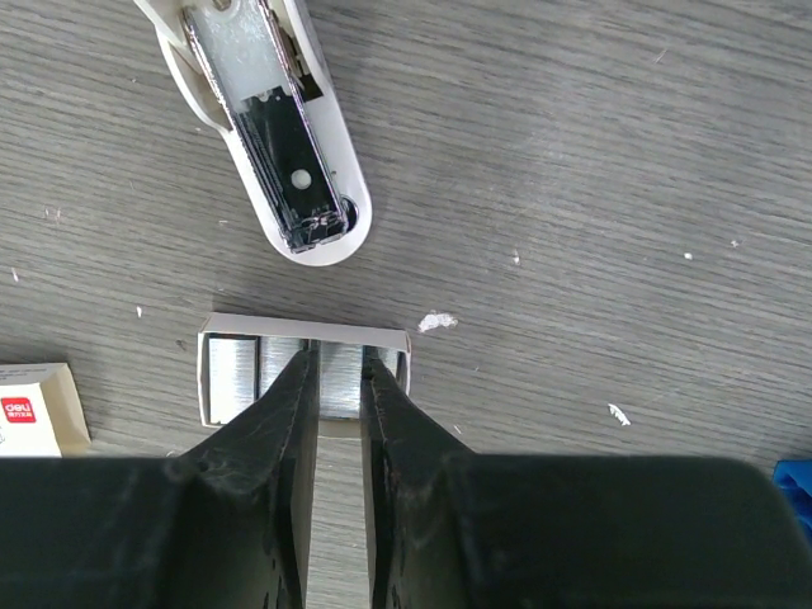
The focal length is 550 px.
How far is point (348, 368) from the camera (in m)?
0.150
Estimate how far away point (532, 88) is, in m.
0.128
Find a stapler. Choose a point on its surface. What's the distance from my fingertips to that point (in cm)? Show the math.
Where the fingertips would meet: at (339, 368), depth ≈ 14.9 cm
Stapler: at (241, 50), depth ≈ 10.7 cm
Forward = object depth − fingertip depth = 10.7 − 14.9 = -4.2 cm
Right of the fingertips ≈ -1.8 cm
Down from the fingertips ≈ -6.7 cm
Straight-line distance = √(forward² + right² + down²) = √((-4.2)² + (-1.8)² + (-6.7)²) = 8.1 cm
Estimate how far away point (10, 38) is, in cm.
12.6
